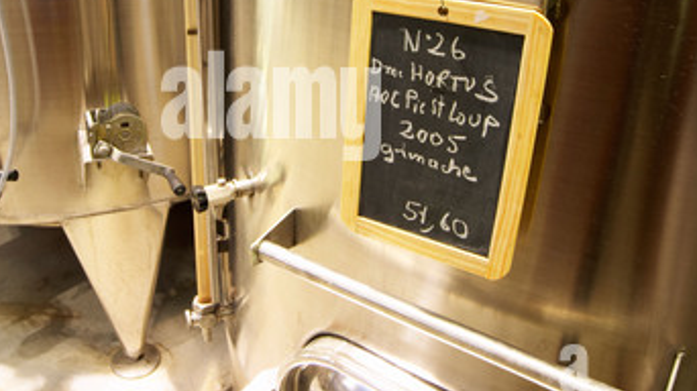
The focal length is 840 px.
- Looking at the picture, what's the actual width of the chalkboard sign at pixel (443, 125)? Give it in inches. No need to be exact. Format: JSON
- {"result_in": 7}
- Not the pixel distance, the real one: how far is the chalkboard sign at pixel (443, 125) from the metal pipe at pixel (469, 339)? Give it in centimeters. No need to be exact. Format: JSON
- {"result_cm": 22}
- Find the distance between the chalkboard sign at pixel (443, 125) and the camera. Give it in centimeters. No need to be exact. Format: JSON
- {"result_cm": 84}
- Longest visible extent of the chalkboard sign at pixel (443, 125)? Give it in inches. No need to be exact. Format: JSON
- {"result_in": 10}
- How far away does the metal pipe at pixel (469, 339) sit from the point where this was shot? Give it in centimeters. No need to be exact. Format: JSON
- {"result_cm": 86}
